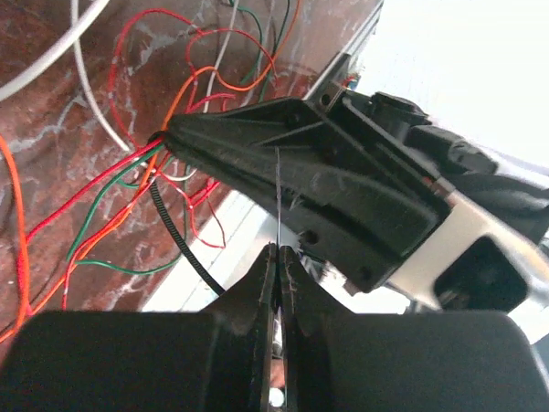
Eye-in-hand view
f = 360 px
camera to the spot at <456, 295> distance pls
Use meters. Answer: ~0.169 m
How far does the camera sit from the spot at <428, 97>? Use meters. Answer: ~0.712 m
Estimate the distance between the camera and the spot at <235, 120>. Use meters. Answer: ~0.172 m
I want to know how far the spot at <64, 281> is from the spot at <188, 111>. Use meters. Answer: ~0.119 m
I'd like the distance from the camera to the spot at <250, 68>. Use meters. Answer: ~0.279 m
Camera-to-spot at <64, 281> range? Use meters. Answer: ~0.182 m
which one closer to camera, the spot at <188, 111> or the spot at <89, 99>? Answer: the spot at <89, 99>
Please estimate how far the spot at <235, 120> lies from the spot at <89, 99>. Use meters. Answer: ~0.063 m
